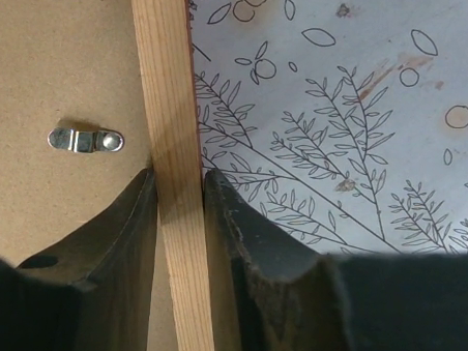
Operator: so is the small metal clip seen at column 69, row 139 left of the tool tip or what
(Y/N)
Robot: Y
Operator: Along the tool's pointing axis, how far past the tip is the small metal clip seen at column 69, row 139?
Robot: 0.8 cm
